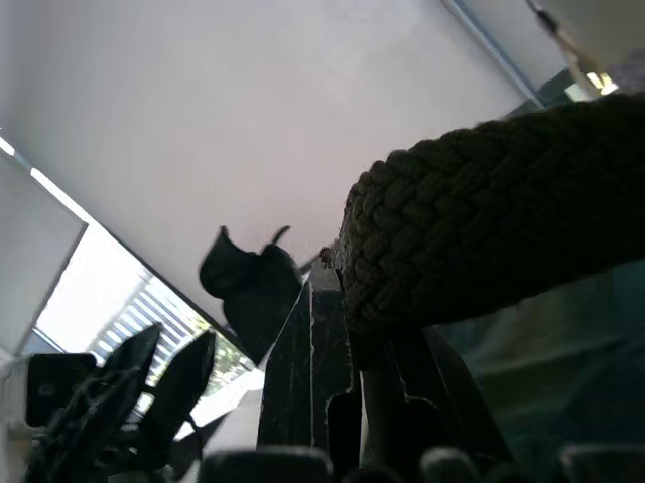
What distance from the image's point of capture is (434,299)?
6.5cm

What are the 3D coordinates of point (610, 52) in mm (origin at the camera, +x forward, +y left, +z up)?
(407, -298, 196)

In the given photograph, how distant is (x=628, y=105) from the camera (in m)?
0.064

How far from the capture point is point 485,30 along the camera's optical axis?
73.2cm

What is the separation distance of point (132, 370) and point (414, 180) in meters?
0.175

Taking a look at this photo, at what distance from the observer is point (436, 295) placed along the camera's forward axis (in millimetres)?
65

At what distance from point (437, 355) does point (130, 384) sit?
0.168 meters

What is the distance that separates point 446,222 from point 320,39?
3.093ft

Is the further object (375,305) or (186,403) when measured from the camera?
(186,403)

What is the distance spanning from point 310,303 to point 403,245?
0.022 m

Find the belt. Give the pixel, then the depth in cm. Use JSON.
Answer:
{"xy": [484, 236], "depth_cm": 6.2}

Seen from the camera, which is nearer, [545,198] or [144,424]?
[545,198]

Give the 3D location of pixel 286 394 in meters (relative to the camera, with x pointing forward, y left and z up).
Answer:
(0.059, 0.006, -0.023)

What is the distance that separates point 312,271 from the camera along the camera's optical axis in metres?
0.086

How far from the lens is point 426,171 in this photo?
66 mm

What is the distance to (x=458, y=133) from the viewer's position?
0.069 m

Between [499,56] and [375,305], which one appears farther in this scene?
[499,56]

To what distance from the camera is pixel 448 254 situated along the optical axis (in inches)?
2.46
